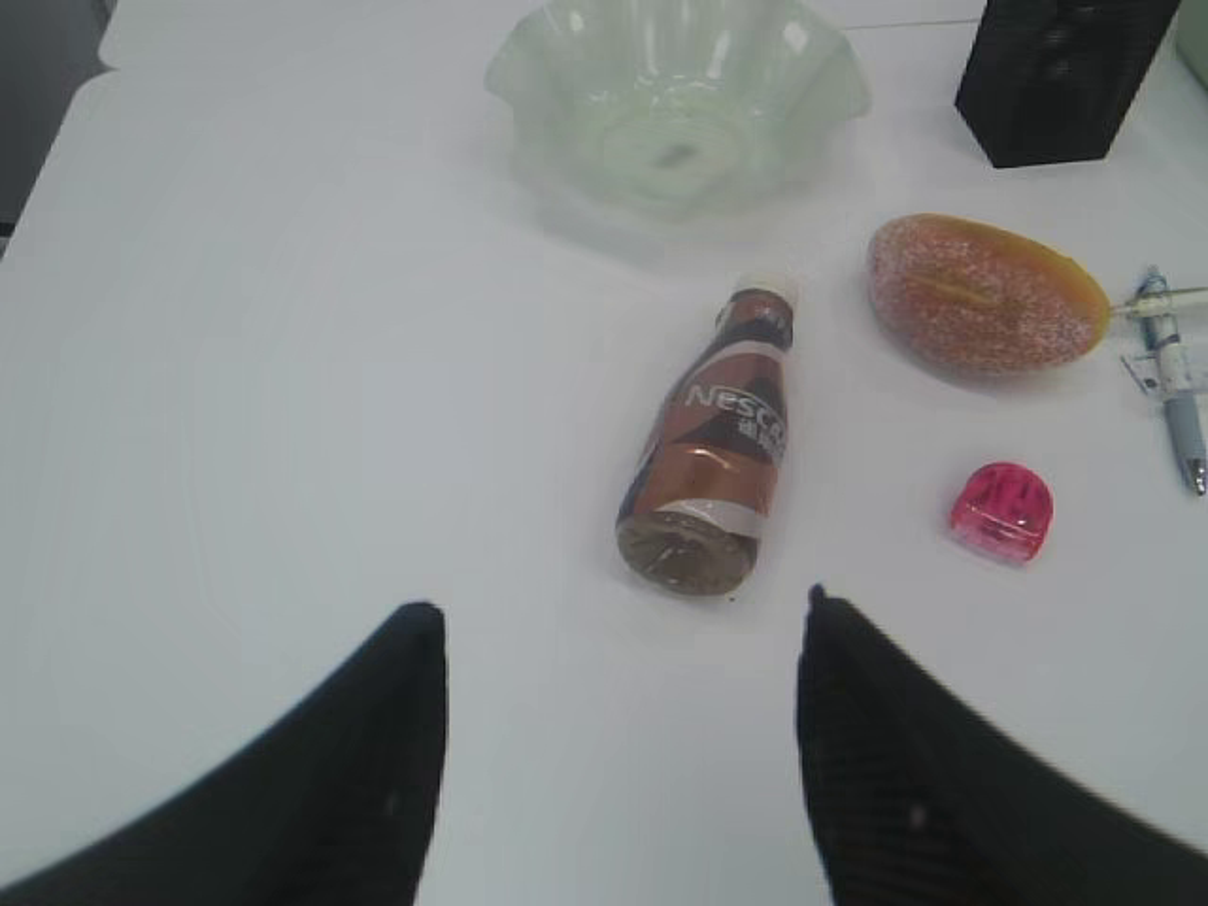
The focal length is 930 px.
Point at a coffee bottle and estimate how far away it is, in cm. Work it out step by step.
Location: (699, 501)
Endpoints: (659, 415), (783, 448)
Size in pixels = √((783 - 659)² + (448 - 415)²) = 128 px
Physical size ≈ 5.3 cm
Depth = focal length · physical size / size in pixels = 930 · 5.3 / 128 = 38.5 cm
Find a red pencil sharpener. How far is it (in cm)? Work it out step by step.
Location: (1005, 508)
Endpoints: (984, 552), (1026, 469)
Size in pixels = √((1026 - 984)² + (552 - 469)²) = 93 px
Physical size ≈ 4.2 cm
Depth = focal length · physical size / size in pixels = 930 · 4.2 / 93 = 42.0 cm
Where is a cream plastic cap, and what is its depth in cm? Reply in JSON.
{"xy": [769, 282], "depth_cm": 44.7}
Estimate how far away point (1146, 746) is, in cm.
35.2
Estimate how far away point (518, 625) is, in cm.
38.1
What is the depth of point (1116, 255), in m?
0.520
